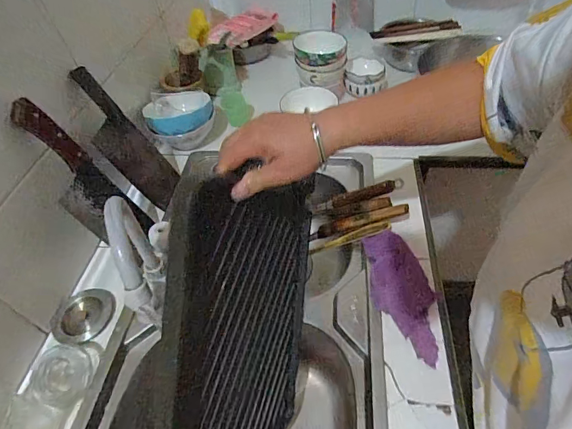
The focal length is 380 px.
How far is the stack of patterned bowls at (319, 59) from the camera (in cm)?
90.6
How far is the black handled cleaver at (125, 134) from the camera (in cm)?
67.6
